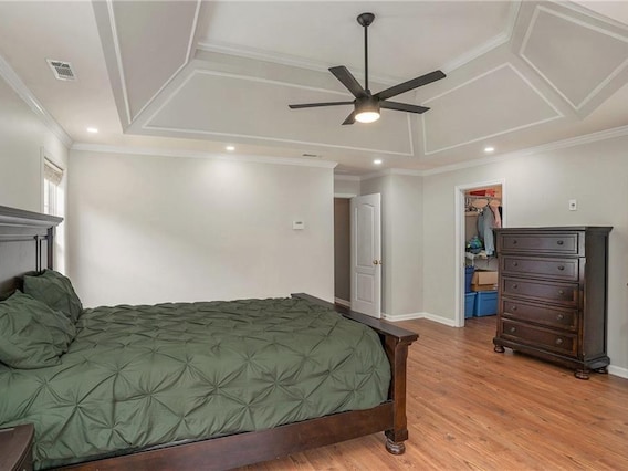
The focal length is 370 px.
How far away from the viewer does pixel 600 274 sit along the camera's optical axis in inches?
144

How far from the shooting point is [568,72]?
3.00 metres

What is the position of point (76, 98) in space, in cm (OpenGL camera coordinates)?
(-181, 104, -279)

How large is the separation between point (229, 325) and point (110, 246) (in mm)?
2495

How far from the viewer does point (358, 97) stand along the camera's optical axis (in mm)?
2764

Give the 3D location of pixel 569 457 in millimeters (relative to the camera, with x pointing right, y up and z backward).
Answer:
(1551, -1344, -2258)

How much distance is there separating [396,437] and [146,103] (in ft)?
11.1

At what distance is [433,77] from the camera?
258 cm

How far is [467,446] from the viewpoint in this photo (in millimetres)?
2372

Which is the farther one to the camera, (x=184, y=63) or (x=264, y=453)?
(x=184, y=63)

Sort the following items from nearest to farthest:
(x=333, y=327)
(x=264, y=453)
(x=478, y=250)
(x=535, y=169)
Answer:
(x=264, y=453) → (x=333, y=327) → (x=535, y=169) → (x=478, y=250)

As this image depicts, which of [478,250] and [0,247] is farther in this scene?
[478,250]

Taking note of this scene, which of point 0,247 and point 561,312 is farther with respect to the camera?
point 561,312

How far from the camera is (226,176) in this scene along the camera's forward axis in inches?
185

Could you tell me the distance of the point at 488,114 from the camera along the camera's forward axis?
3.91 meters

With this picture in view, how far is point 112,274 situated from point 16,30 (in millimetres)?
2893

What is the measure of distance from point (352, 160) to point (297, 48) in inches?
87.8

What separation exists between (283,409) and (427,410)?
1.39 metres

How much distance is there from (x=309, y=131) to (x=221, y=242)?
1762mm

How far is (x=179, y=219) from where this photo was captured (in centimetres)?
447

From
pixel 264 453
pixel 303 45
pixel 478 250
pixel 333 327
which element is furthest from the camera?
pixel 478 250

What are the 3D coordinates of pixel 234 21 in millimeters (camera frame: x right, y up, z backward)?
(-585, 1580, -2720)

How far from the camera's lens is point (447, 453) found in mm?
2286
